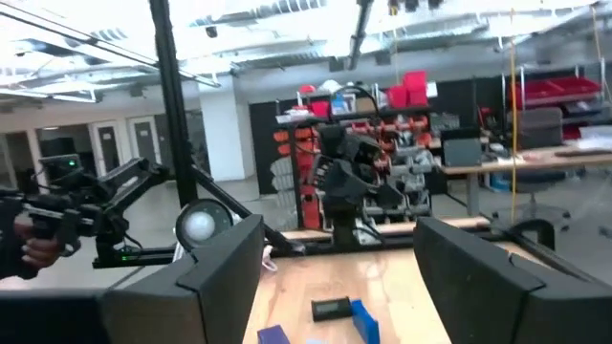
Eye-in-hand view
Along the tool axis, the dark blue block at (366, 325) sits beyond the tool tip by 22 cm.
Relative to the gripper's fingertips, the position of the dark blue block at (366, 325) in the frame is lower.
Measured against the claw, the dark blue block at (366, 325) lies right.
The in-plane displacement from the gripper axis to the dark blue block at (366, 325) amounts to 7 cm right and 28 cm down.
